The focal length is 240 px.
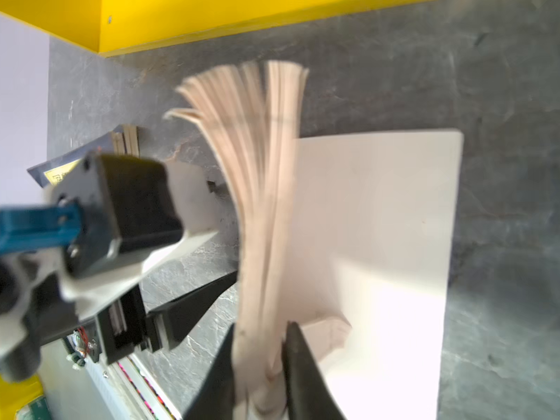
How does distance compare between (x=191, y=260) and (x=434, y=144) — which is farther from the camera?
(x=191, y=260)

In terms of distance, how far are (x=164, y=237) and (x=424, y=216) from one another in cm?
12.8

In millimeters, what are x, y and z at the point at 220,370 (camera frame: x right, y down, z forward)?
(-18, 45, 71)

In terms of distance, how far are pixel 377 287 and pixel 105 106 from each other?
16.32 inches

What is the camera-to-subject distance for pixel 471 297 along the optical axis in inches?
4.97

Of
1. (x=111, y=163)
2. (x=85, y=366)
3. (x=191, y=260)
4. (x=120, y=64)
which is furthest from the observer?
(x=85, y=366)

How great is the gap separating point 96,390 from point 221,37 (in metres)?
0.551

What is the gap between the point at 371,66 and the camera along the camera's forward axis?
143mm

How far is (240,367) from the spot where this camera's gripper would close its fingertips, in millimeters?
25

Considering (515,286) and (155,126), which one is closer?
(515,286)

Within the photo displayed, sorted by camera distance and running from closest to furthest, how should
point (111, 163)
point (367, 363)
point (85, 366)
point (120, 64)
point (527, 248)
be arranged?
point (111, 163)
point (527, 248)
point (367, 363)
point (120, 64)
point (85, 366)

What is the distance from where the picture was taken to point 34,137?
51.1cm

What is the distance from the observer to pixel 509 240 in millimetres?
118

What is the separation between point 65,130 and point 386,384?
24.12 inches

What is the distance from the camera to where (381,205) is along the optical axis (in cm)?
14.2

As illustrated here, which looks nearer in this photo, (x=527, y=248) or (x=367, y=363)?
(x=527, y=248)

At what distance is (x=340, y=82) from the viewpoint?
0.499 feet

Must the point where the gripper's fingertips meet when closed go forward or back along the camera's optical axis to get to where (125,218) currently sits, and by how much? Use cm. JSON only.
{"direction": "back", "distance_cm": 2.5}

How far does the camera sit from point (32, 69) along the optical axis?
19.04 inches

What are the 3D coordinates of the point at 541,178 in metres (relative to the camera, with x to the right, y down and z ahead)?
(0.113, -0.013, 0.111)

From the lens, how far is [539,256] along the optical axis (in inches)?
4.47

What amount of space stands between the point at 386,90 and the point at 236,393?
15.3cm

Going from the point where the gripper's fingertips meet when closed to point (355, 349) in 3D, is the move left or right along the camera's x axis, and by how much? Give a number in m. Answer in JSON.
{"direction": "right", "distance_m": 0.055}

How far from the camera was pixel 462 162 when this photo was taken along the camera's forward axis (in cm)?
12.4

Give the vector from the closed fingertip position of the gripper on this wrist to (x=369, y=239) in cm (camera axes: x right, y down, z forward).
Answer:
(6.1, -3.1, 5.1)

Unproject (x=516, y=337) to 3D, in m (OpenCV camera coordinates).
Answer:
(0.109, 0.055, 0.119)

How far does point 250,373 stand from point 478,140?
0.455 ft
